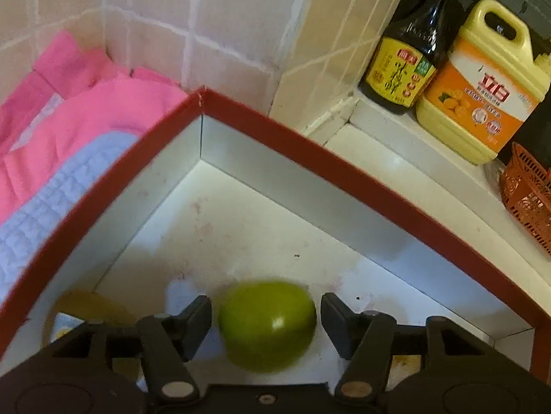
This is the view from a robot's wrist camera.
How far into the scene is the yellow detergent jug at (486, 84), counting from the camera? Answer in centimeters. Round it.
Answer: 28 cm
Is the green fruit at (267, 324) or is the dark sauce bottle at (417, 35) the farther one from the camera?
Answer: The dark sauce bottle
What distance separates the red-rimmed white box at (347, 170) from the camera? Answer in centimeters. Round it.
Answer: 16 cm
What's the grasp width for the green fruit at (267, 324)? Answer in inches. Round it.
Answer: 2 in
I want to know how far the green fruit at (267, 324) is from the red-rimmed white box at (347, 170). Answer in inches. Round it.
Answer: 4 in
